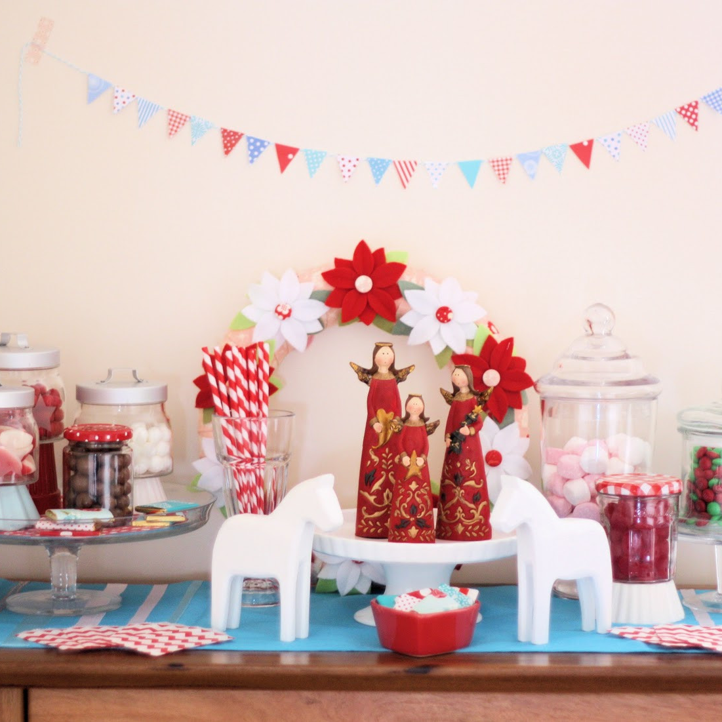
**From the camera, how far is the tall red angel figurine at 378,440? A rough figure will do.**
1.7 m.

**how far is it the glass cake stand at 59,549 to the glass candy jar at 595,417
A rough figure will do.**
0.6 m.

**Pick the nearer of the bunting garland and the white cake stand at 410,557.**
The white cake stand.

**distance from camera to the glass candy jar at 595,417? A rough figure will do.**
1.8 m.

